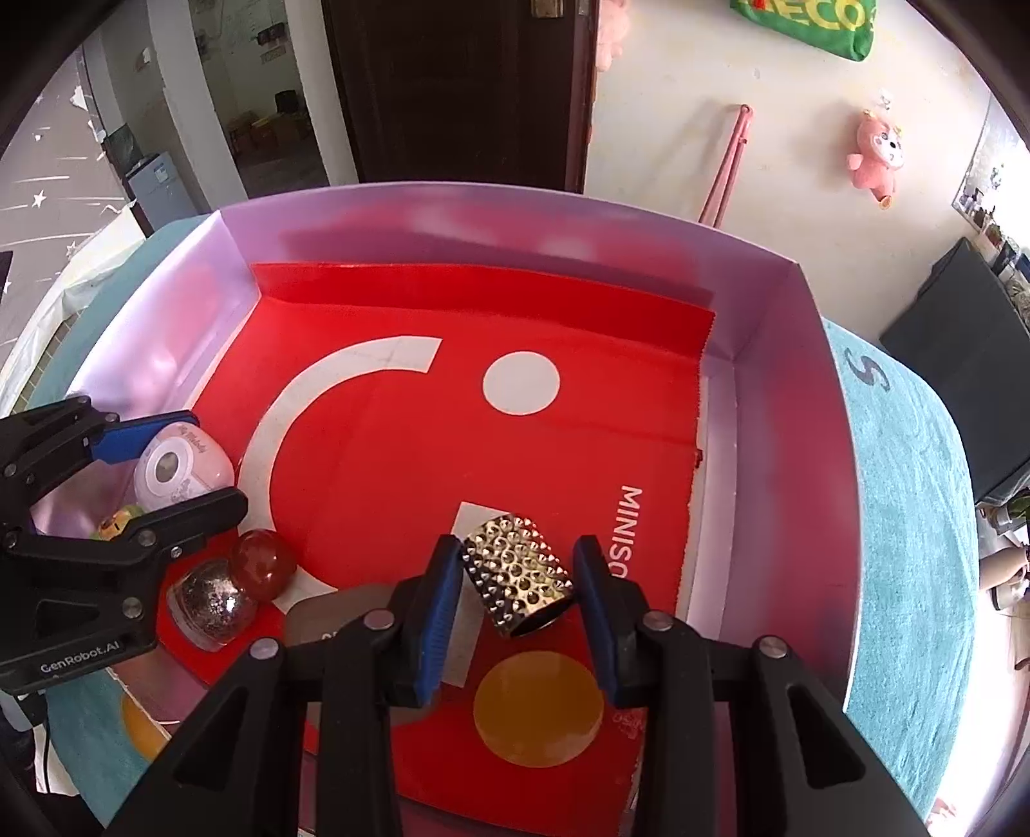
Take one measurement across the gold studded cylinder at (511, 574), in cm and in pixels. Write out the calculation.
True size ≈ 2.3 cm
Edges: (478, 592), (553, 554)
Apparent size = √((553 - 478)² + (592 - 554)²) = 84 px
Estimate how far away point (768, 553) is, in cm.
10.3
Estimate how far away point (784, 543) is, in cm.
9.6
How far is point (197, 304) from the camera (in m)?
0.171
